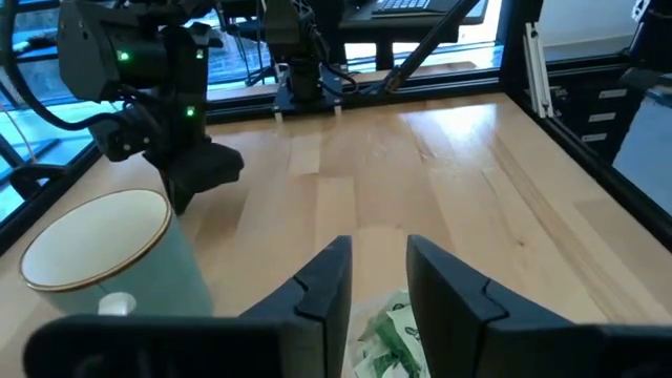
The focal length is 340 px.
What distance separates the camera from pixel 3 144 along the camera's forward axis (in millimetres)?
2472

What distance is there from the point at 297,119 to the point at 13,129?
361.9 cm

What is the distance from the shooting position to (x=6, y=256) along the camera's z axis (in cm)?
40.3

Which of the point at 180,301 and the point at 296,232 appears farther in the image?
the point at 296,232

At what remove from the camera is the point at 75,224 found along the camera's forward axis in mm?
245

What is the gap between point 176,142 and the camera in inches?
13.96

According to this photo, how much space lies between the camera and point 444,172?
0.439m

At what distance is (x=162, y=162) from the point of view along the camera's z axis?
1.181ft

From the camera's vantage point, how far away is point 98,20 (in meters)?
0.262

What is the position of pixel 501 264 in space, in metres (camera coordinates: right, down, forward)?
(0.152, 0.067, 0.316)

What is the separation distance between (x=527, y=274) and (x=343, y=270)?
0.940 feet

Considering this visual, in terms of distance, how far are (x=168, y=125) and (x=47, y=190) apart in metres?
0.295

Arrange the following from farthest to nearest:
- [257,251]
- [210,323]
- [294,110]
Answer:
1. [294,110]
2. [257,251]
3. [210,323]

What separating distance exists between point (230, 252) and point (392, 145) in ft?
0.902

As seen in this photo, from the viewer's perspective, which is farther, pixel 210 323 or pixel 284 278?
pixel 284 278

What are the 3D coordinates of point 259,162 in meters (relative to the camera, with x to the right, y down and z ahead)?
(-0.119, -0.045, 0.509)

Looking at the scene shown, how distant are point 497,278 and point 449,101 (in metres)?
0.383

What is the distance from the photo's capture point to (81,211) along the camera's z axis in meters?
0.255

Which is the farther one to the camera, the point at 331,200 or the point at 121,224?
the point at 331,200

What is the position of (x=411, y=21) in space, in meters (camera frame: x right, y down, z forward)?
(0.172, -0.408, 0.807)

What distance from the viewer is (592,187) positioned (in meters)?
0.386

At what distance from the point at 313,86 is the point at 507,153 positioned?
33.8 centimetres

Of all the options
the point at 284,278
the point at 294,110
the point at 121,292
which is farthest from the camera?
the point at 294,110
